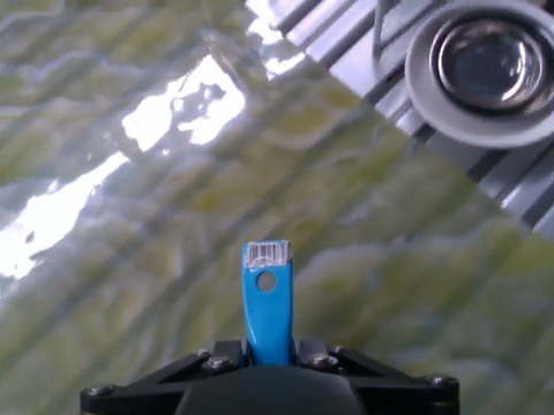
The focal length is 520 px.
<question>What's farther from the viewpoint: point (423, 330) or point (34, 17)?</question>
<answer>point (34, 17)</answer>
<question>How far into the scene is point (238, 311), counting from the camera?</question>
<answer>approximately 297 millimetres</answer>
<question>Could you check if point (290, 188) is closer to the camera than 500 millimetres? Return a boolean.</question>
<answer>true</answer>
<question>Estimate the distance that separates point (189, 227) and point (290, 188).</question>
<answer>approximately 65 millimetres</answer>
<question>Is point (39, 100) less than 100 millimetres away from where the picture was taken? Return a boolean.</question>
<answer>false</answer>
